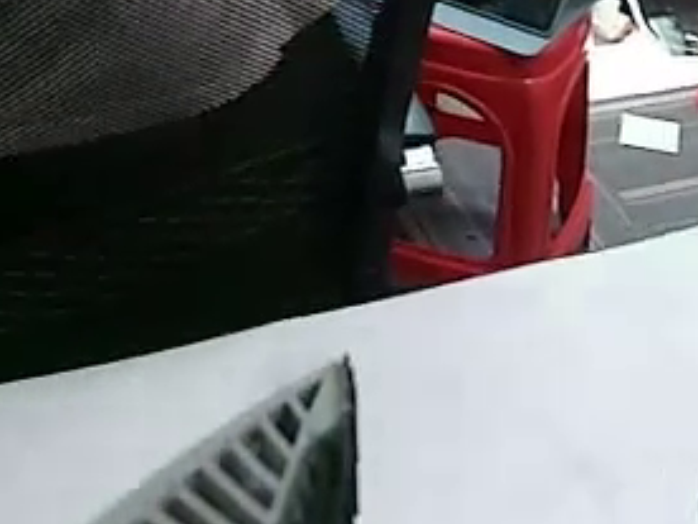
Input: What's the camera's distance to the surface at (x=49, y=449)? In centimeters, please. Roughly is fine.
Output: 46 centimeters
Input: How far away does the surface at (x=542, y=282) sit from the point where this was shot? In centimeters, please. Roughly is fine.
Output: 51 centimeters
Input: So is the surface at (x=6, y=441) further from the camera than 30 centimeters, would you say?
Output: yep
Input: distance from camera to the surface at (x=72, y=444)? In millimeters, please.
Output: 461 millimeters
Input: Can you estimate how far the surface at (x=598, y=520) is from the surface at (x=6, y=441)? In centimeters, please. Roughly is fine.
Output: 23 centimeters
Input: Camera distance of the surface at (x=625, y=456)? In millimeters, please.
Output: 439 millimeters
